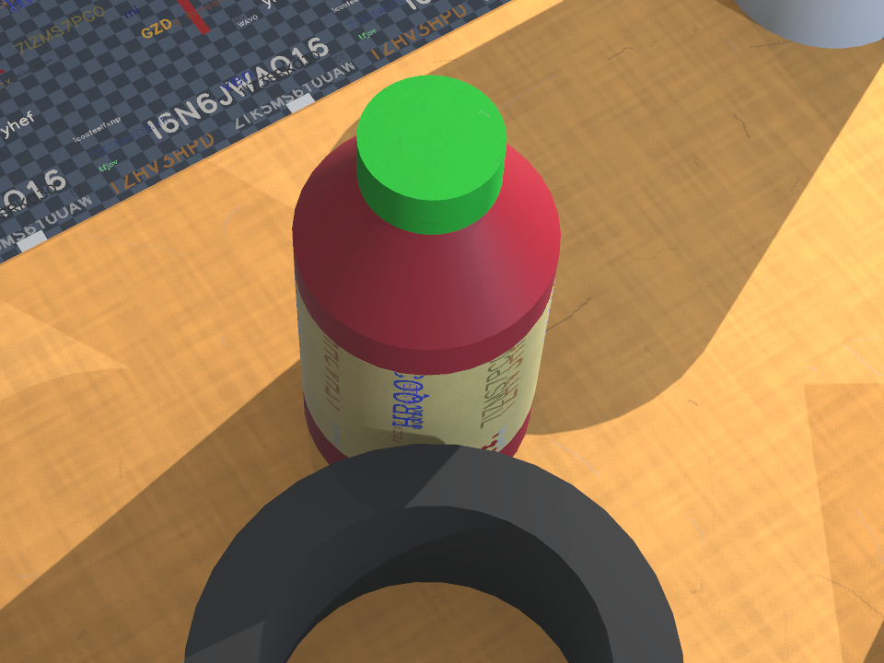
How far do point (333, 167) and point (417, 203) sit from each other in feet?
0.13

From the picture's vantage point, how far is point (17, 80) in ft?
4.91

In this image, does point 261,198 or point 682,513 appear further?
point 261,198

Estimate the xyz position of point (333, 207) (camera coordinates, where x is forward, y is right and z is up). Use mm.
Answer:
(390, -23, 26)

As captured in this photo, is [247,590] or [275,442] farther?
[275,442]

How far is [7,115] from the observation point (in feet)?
4.85

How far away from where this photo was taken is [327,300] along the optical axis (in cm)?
39.3

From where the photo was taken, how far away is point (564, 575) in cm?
41.1

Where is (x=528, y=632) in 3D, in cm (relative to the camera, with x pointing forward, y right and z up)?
(44.8, 2.1, -7.2)

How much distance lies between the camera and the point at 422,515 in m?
0.42

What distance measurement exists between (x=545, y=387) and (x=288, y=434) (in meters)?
0.07

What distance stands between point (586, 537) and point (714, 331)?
100 mm

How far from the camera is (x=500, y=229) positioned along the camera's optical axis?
385 millimetres

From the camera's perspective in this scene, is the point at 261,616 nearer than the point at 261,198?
Yes

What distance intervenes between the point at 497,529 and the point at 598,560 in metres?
0.02

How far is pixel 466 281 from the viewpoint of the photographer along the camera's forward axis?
0.38m

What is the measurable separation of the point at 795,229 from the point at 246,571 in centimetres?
18.9

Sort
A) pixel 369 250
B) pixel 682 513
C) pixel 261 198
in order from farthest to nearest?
pixel 261 198, pixel 682 513, pixel 369 250

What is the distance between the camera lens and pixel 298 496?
41.1cm

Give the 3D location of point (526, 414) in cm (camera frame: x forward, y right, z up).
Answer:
(45.6, 2.1, -2.0)

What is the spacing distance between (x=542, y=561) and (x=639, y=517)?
54 millimetres

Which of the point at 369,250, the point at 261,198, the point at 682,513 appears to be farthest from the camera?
the point at 261,198

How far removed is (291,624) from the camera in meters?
0.43
